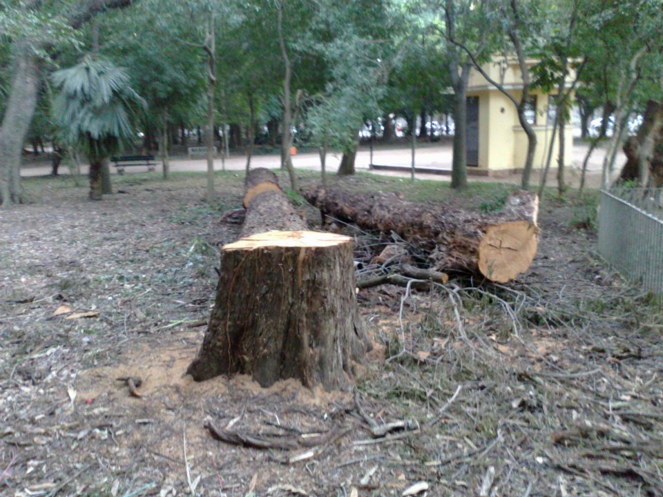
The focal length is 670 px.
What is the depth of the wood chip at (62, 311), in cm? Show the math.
Edge pixels: (52, 313), (73, 309)
True size ≈ 19.7 cm
Size in the image = √((73 − 52)² + (313 − 309)²) = 21 px
Depth = focal length × true size / size in the image = 670 × 19.7 / 21 = 628.5 cm
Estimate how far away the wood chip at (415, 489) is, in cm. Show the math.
Edge pixels: (402, 495), (428, 484)
True size ≈ 14.9 cm
Size in the image = √((428 − 402)² + (495 − 484)²) = 28 px
Depth = focal length × true size / size in the image = 670 × 14.9 / 28 = 356.5 cm
